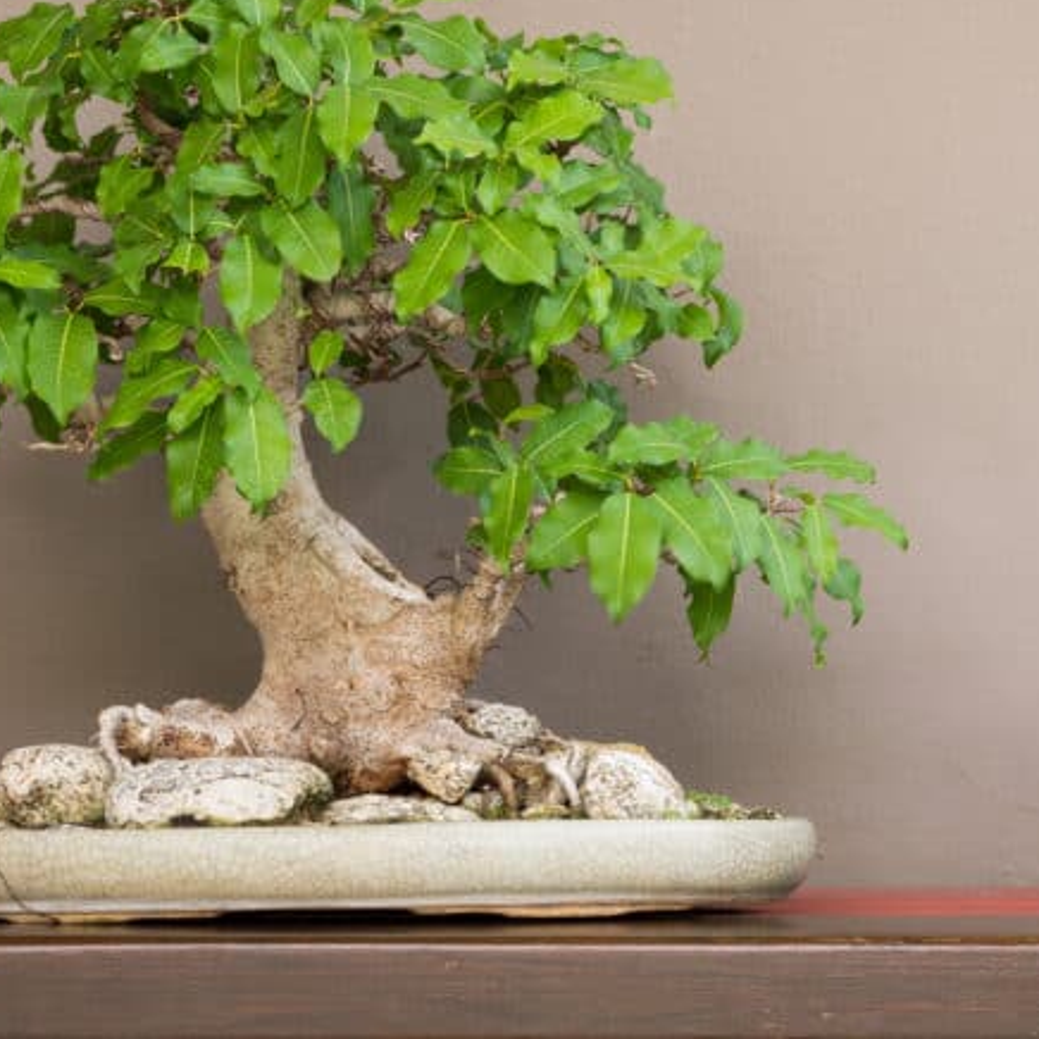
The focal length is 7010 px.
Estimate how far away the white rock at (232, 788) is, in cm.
274.8
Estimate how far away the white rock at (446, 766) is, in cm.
279.2
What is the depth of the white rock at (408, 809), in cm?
276.3
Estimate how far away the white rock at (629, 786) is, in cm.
278.0
